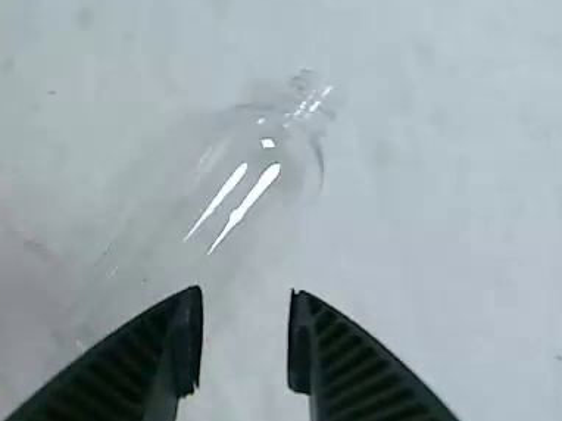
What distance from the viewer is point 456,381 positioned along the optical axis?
0.22 meters

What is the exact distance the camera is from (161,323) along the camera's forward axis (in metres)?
0.12

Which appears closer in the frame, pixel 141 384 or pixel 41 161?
pixel 141 384

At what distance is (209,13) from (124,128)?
0.179 feet

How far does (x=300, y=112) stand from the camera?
0.797 feet

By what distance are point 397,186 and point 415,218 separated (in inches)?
0.51

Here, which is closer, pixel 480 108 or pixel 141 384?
pixel 141 384

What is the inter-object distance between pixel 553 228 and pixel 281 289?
0.10 meters

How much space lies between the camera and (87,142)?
0.24 meters

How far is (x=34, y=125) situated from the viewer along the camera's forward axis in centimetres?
24.3

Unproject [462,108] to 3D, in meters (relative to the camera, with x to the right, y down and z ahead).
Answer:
(0.065, -0.037, 0.242)

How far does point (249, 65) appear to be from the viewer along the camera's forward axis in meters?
0.25

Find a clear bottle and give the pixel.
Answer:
(214,205)

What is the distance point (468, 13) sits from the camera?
0.25m

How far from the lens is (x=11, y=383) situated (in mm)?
227

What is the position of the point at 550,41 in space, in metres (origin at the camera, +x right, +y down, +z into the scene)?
(0.096, -0.060, 0.244)

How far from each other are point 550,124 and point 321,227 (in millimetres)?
88
